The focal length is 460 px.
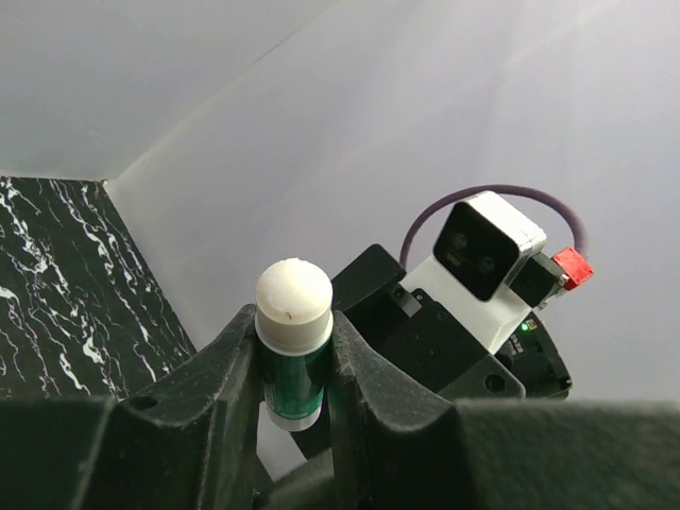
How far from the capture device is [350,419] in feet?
0.268

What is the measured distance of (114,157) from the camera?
2.666 ft

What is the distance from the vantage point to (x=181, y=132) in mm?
863

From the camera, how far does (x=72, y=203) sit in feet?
2.425

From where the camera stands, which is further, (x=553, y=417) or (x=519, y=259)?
(x=519, y=259)

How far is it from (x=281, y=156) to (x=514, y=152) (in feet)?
1.278

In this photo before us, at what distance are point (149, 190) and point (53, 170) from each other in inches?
7.69

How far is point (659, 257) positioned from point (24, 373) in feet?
2.909

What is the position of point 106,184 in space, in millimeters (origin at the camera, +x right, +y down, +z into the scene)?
(-459, -139, 866)

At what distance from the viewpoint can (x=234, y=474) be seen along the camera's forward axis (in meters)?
0.084

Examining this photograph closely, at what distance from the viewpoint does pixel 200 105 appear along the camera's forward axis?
0.845 meters

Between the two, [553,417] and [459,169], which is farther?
[459,169]

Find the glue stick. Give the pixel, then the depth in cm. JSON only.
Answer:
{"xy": [293, 320], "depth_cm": 10.1}

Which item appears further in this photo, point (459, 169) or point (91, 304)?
point (459, 169)

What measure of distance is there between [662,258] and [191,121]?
0.818 metres

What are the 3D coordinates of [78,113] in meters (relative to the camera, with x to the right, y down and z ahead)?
(-0.379, -0.206, 0.633)

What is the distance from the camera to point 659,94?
69.0 cm

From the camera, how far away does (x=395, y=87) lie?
30.29 inches
